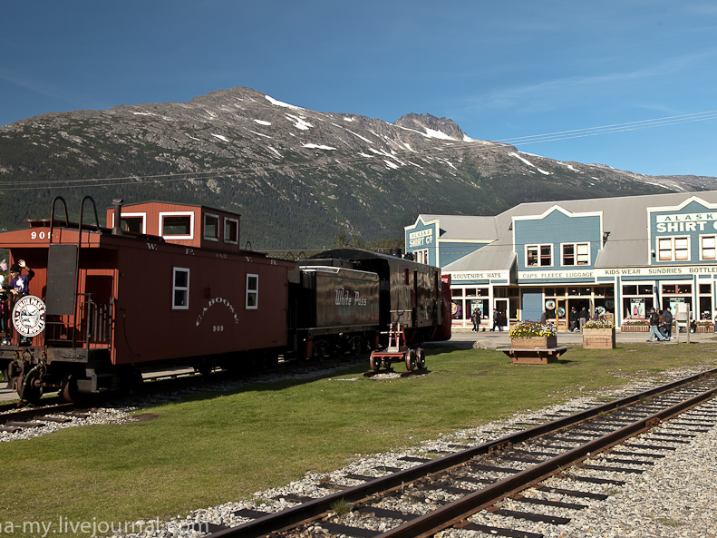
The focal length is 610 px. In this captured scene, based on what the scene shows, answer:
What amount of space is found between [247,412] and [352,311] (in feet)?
34.4

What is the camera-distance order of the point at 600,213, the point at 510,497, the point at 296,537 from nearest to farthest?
the point at 296,537 < the point at 510,497 < the point at 600,213

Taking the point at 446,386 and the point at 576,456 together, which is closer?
the point at 576,456

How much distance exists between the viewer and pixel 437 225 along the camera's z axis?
5156 centimetres

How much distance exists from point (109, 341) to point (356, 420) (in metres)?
5.09

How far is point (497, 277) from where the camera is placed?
45210mm

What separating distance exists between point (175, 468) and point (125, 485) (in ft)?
2.63

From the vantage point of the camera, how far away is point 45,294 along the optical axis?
1270 centimetres

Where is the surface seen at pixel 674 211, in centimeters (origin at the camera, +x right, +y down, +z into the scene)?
(2112, -381, 4124)

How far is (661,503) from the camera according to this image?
233 inches

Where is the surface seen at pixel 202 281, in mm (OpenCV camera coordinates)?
(-3585, 293, 14104)

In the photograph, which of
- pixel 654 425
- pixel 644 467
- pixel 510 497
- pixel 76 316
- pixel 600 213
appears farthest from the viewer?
pixel 600 213

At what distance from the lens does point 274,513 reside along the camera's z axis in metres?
5.25

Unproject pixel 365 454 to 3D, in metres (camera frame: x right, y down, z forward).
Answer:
(0.09, 2.37, 7.83)

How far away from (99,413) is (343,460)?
5780mm

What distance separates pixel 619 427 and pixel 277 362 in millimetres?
11566

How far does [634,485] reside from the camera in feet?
21.4

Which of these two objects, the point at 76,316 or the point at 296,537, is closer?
the point at 296,537

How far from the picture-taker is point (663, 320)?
3251 cm

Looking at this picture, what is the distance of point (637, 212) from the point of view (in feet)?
155

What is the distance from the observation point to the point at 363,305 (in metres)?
22.2

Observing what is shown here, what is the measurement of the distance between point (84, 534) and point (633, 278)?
41.5m

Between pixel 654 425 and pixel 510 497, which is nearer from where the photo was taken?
pixel 510 497
